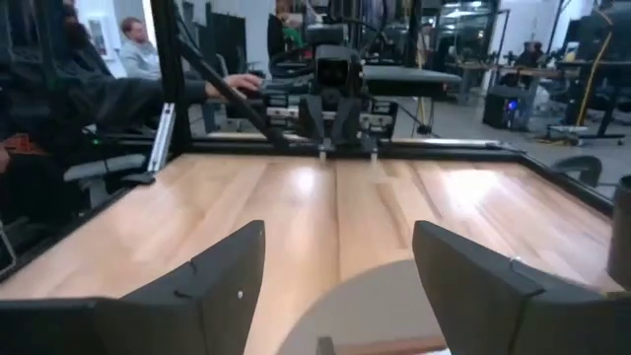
remaining stroke from the fingertips to the black pot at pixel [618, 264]: 17.5 cm
the black pot alignment move from the gripper's centerline: right by 29.8 cm, down by 13.8 cm
